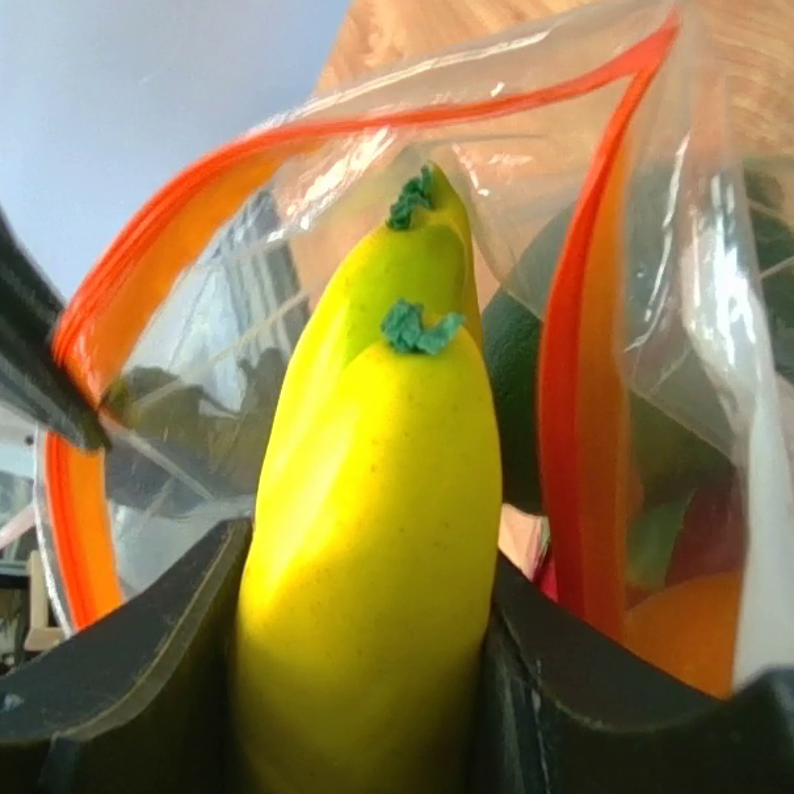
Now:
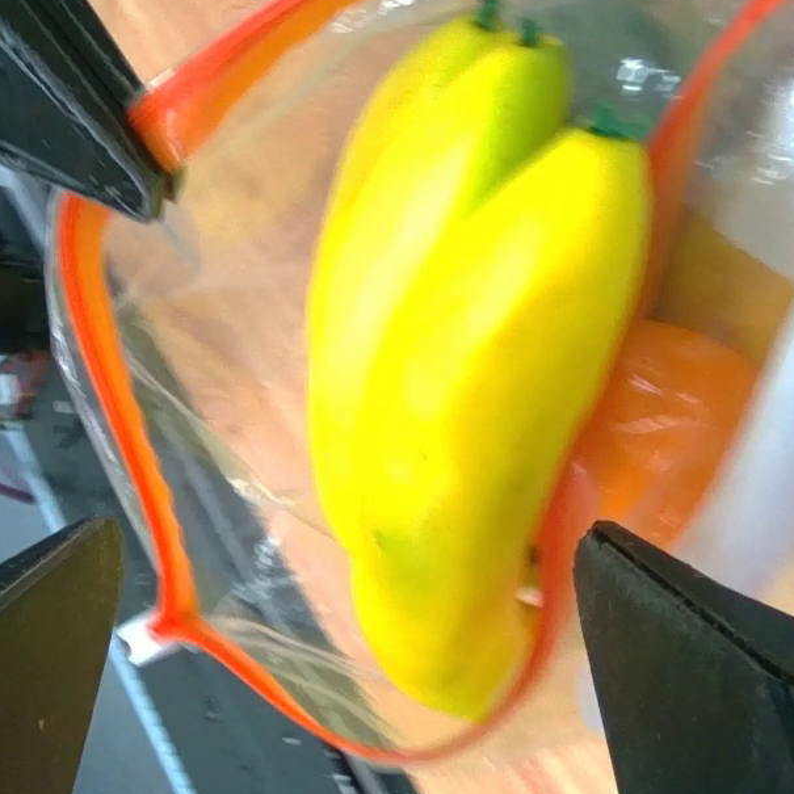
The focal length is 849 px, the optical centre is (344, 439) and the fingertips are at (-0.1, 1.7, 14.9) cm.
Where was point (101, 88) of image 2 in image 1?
[21, 324]
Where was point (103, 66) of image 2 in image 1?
[19, 300]
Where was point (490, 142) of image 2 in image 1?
[339, 354]
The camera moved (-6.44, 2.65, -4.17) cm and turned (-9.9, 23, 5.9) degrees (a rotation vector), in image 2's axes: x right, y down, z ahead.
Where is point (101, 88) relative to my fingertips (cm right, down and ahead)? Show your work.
Match in image 1: (21, 324)
Lens distortion: small
With the camera's turn undone = (21, 324) rotated by (9.9, -23, -5.9) degrees = (-525, 175)
Shift in x = -525 - 101 = -626 px
Pixels from centre = -525 - 344 = -869 px
Depth = (focal length * move right - pixels from centre * move ahead) / shift = (849 * (-6.44) - (-869) * (-4.17)) / (-626) = (-5467.56 - 3623.73) / (-626) = -9091.29 / (-626) = 14.5 cm
Right of the camera = (x - centre x) * depth / focal length = (101 - 344) * 14.5 / 849 = -4.2 cm
Down from the camera = (y - centre y) * depth / focal length = (88 - 439) * 14.5 / 849 = -6.0 cm
Offset = (right, down, depth) - fingertips = (-4.2, -6.0, 14.5) - (-0.1, 1.7, 14.9) = (-4.1, -7.7, -0.4) cm
Between the fingers? no
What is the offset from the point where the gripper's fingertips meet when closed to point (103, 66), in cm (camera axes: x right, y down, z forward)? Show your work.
Match in image 1: (19, 300)
Lens distortion: small
With the camera's turn undone = (19, 300) rotated by (9.9, -23, -5.9) degrees = (-537, 141)
Shift in x = -537 - 103 = -640 px
Pixels from centre = -537 - 344 = -881 px
Depth = (focal length * move right - pixels from centre * move ahead) / shift = (849 * (-6.44) - (-881) * (-4.17)) / (-640) = (-5467.56 - 3673.77) / (-640) = -9141.33 / (-640) = 14.3 cm
Right of the camera = (x - centre x) * depth / focal length = (103 - 344) * 14.3 / 849 = -4.1 cm
Down from the camera = (y - centre y) * depth / focal length = (66 - 439) * 14.3 / 849 = -6.3 cm
Offset = (right, down, depth) - fingertips = (-4.1, -6.3, 14.3) - (-0.1, 1.7, 14.9) = (-4.0, -8.0, -0.6) cm
Between the fingers? no
